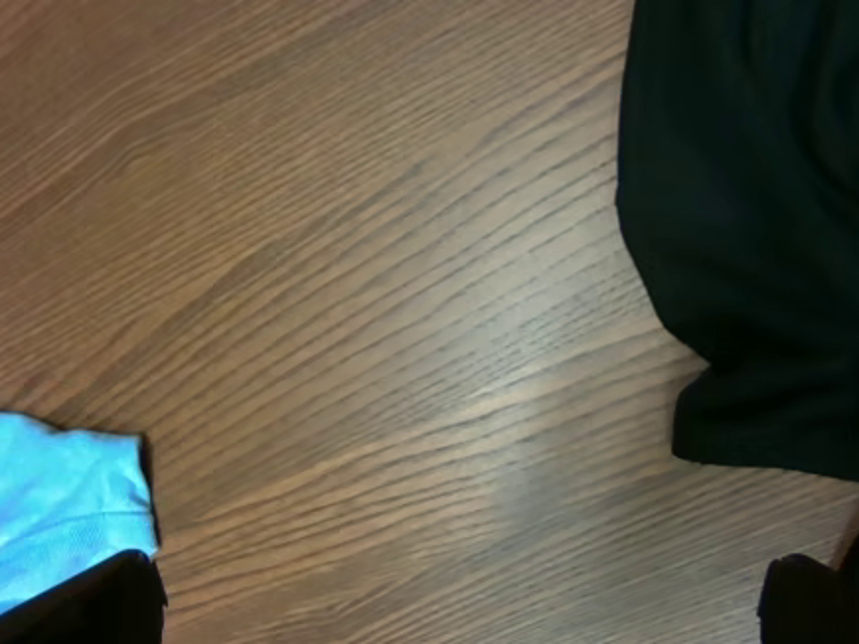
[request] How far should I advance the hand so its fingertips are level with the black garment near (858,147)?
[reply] 214 mm forward.
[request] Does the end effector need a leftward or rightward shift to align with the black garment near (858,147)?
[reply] Right for the black garment near (858,147).
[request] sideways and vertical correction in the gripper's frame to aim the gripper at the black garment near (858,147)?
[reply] You'd move 169 mm right and 38 mm up.
